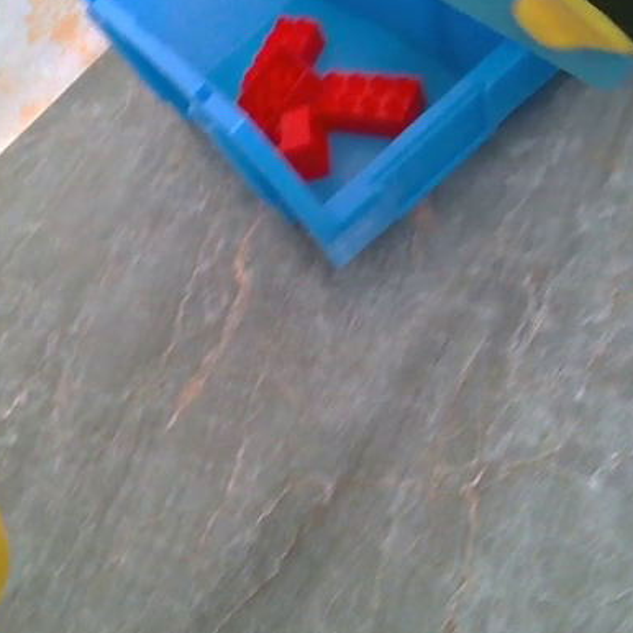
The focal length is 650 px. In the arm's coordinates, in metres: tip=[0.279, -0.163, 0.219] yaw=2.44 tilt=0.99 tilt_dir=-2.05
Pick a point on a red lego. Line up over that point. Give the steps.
Red lego: at (302, 135)
Going straight down, the gripper lands at: (491, 601)
Gap right in the image ~ -0.071 m
Gap up in the image ~ 0.245 m
Image right, in the arm's axes = (cos(yaw), sin(yaw)) = (cos(2.44), sin(2.44)) = (-0.764, 0.645)
Image up, in the arm's axes = (-sin(yaw), cos(yaw)) = (-0.645, -0.764)
Move = gap right * image right + gap up * image up = -0.071 * (-0.764, 0.645) + 0.245 * (-0.645, -0.764) = (-0.104, -0.233) m
Goal = tip + move = (0.279, -0.163) + (-0.104, -0.233) = (0.175, -0.396) m
Distance to move = sqrt((-0.104)**2 + (-0.233)**2) = 0.255 m
Lined up to begin with (within 0.02 m)? 0.255 >= 0.02, so no
